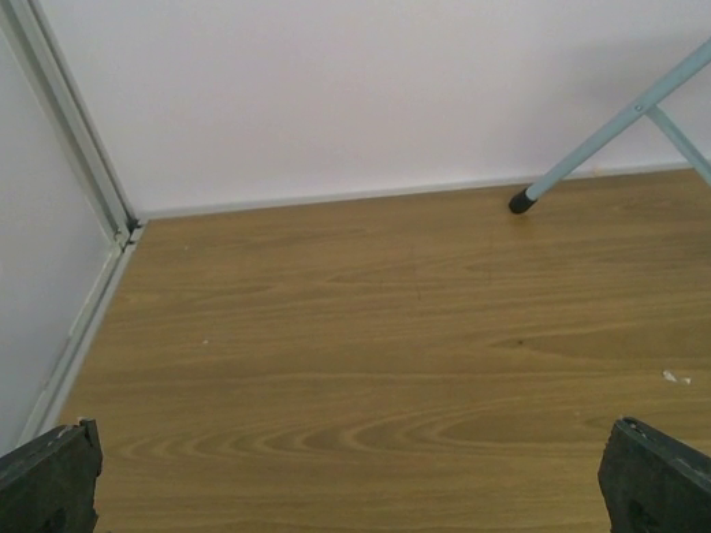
Prompt: Is pixel [114, 186] more than 100 cm from where the picture was taken?
Response: no

Prompt: Guess how far pixel [650, 101] is from the lens.
Response: The camera sees pixel [650, 101] at a depth of 40.1 cm.

Prompt: What distance is pixel [30, 414] from the camera at?
Response: Relative to the camera, pixel [30, 414] sits at a depth of 44.3 cm.

Prompt: How far is pixel [650, 101] from pixel [114, 186]?
Response: The estimated distance from pixel [114, 186] to pixel [650, 101] is 53.0 cm.

Prompt: From this vantage point, how far off is pixel [388, 176]?
Response: Measured from the camera, pixel [388, 176] is 60.6 cm away.

Prompt: Compute the depth of pixel [219, 290] in camera coordinates.
Response: The depth of pixel [219, 290] is 49.8 cm.

Prompt: Can you measure pixel [600, 156] to pixel [219, 290]?
Response: The estimated distance from pixel [219, 290] to pixel [600, 156] is 42.3 cm.

